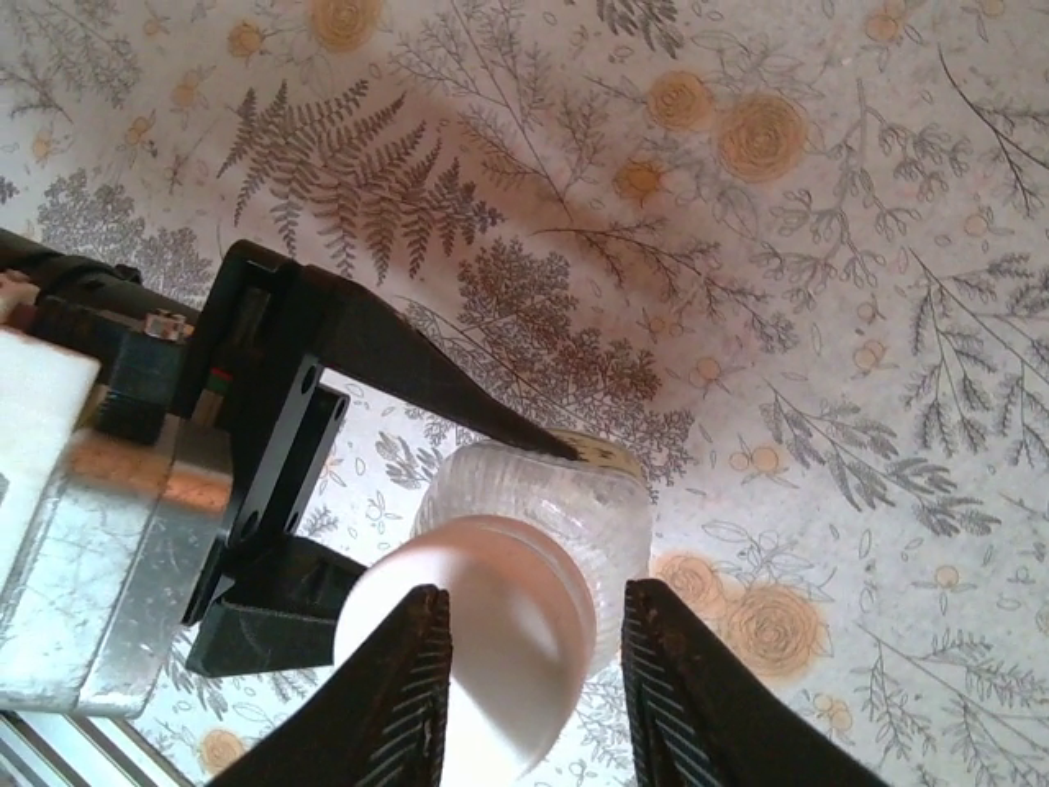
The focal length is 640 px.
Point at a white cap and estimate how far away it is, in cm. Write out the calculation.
Position in the image: (522, 607)
Endpoints: (398, 550), (559, 731)
Span in pixels = √((559 − 398)² + (731 − 550)²) = 242 px
Actual span ≈ 4.7 cm
Distance from the camera = focal length × actual span ÷ span in pixels = 640 × 4.7 ÷ 242 = 12.4 cm
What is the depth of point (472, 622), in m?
0.12
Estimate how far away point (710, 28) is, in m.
0.28
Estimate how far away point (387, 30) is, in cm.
31.5
